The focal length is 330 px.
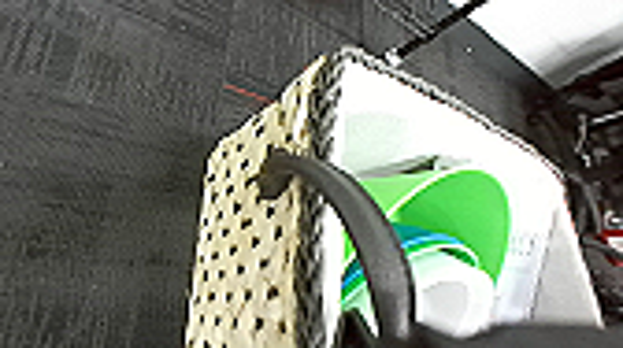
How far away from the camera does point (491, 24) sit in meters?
1.33

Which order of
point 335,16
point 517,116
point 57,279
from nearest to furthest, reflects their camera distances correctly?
point 57,279, point 335,16, point 517,116

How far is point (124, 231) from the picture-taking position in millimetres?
512

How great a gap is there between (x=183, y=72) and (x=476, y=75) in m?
1.30

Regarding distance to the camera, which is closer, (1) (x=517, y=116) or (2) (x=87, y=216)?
(2) (x=87, y=216)

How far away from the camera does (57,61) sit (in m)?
0.51

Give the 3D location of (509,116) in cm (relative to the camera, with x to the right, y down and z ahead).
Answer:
(96.1, -31.6, 156.8)

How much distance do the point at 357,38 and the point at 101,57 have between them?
2.314 ft

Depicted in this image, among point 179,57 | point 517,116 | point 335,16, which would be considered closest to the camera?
point 179,57

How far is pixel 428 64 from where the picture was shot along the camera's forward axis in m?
1.22

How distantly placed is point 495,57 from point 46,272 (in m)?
1.72

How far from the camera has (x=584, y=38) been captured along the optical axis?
1.37 meters

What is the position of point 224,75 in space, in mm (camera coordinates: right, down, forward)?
(-172, -223, 688)

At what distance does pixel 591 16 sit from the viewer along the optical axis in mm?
1273

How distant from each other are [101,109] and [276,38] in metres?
0.43

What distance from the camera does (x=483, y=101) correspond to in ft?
4.70

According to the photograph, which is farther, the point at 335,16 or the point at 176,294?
the point at 335,16

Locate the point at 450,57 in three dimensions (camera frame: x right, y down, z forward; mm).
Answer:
(582, -512, 1344)

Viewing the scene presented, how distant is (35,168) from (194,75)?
0.31 meters

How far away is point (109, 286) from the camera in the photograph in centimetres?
48.3

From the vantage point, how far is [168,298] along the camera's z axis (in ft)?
1.72

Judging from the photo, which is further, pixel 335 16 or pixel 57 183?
pixel 335 16

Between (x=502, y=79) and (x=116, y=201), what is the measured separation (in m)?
1.76
